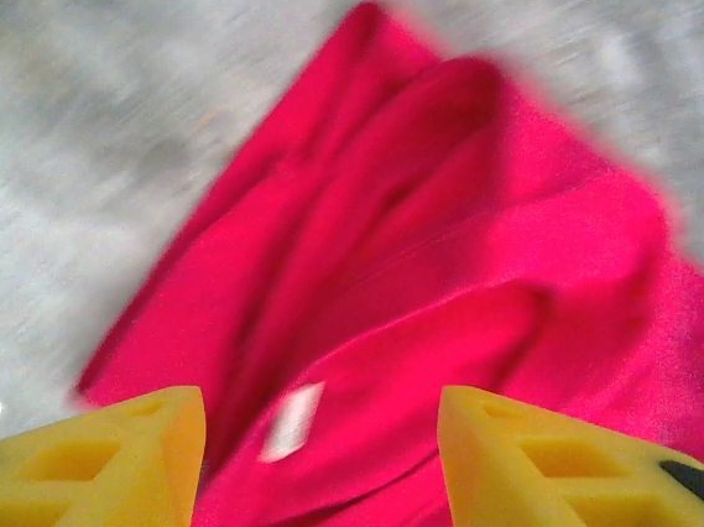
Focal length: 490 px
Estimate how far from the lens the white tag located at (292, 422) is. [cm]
17.2 cm.

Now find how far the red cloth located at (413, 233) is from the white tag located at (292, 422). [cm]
8.0 cm.

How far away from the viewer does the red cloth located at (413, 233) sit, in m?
0.174 m.

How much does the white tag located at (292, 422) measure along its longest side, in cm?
3.1 cm.

